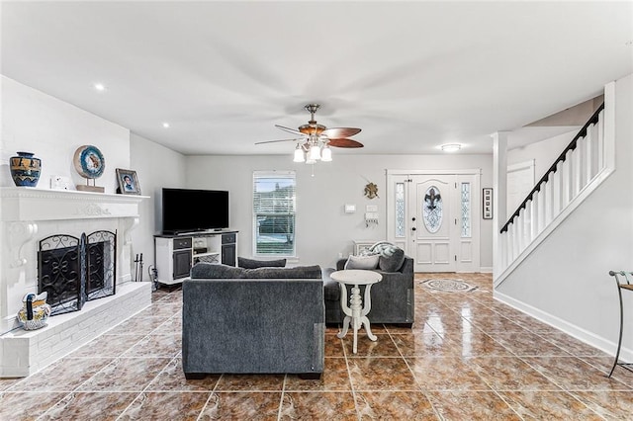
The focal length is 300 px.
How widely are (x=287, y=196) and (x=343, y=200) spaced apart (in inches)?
48.2

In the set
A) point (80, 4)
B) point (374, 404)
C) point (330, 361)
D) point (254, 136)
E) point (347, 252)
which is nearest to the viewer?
point (80, 4)

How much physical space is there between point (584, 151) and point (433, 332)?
2645 millimetres

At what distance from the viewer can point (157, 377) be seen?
2.50m

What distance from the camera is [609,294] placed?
114 inches

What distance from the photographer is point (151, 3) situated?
1742mm

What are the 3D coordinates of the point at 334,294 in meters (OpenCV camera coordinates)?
(0.22, 0.99, 3.54)

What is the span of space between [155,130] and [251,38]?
3.10 metres

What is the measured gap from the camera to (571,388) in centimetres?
231

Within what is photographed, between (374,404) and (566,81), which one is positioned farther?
(566,81)

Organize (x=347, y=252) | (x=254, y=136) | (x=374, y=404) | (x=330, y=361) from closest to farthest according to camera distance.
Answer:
1. (x=374, y=404)
2. (x=330, y=361)
3. (x=254, y=136)
4. (x=347, y=252)

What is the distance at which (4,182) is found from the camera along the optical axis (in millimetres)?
2676

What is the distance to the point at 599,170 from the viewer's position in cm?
302

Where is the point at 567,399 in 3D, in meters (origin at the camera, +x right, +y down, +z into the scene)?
(1.82, 1.37, 2.18)

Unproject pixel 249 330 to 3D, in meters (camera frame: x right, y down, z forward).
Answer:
(-0.53, 0.96, 2.40)

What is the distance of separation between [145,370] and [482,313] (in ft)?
12.8

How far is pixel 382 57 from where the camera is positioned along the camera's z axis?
7.73 ft

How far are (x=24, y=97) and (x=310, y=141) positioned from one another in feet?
9.10

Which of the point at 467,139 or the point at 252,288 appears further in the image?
the point at 467,139

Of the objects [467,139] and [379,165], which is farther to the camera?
[379,165]

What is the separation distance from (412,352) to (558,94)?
3.08m

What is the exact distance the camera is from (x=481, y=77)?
2734mm

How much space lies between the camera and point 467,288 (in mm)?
5281
